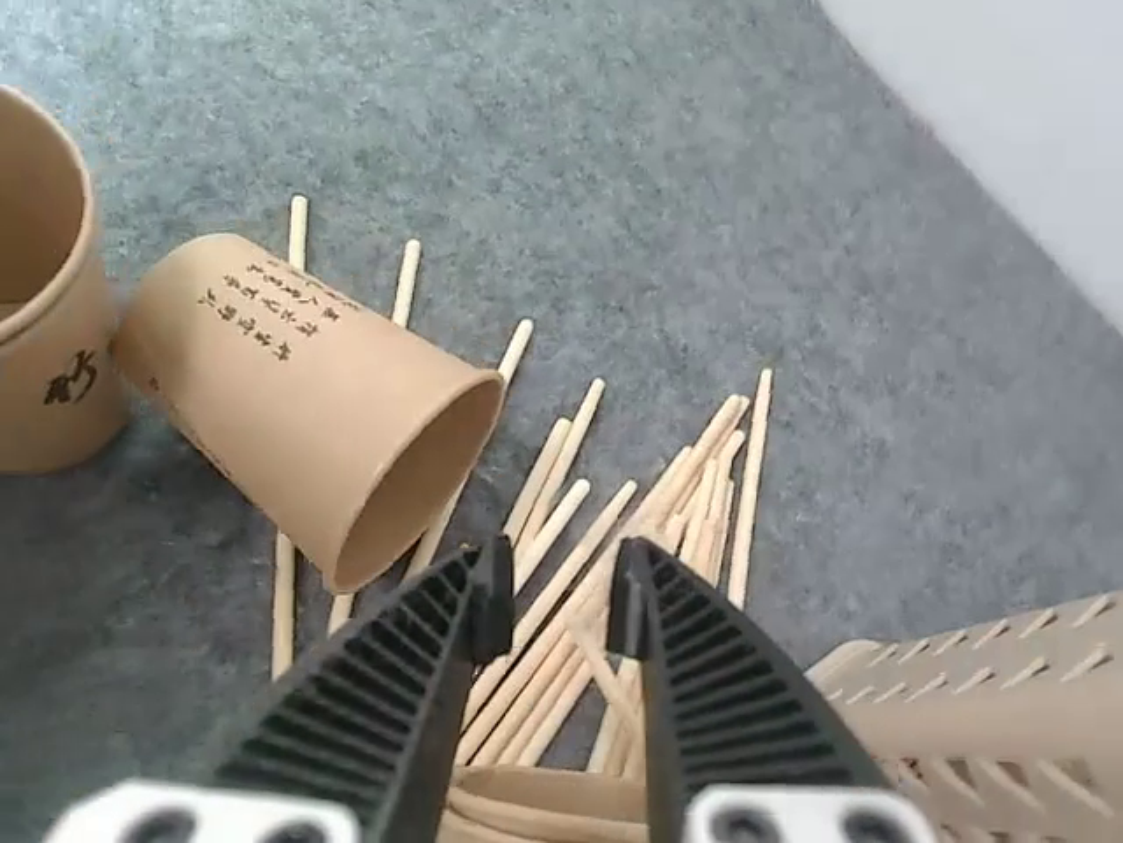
- the brown paper cup seen at (337, 417) overall length (millimeters): 98
- depth at the brown paper cup seen at (337, 417) (millimeters): 184
- the brown paper cup seen at (337, 417) width, estimated (millimeters): 56
